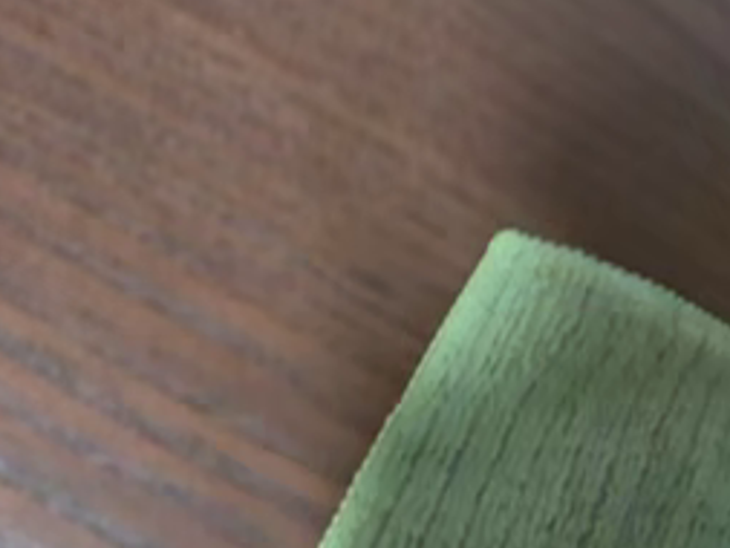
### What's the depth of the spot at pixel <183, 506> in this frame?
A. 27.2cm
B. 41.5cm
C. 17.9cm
C. 17.9cm

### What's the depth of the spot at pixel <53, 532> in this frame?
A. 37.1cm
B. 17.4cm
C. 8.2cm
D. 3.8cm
B. 17.4cm

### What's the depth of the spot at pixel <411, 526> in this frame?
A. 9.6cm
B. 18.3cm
B. 18.3cm

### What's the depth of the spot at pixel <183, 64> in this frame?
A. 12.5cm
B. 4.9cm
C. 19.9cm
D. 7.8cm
C. 19.9cm

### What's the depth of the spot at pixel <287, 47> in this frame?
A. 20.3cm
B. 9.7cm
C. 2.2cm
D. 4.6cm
A. 20.3cm

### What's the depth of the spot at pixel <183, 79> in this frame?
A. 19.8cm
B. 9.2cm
A. 19.8cm

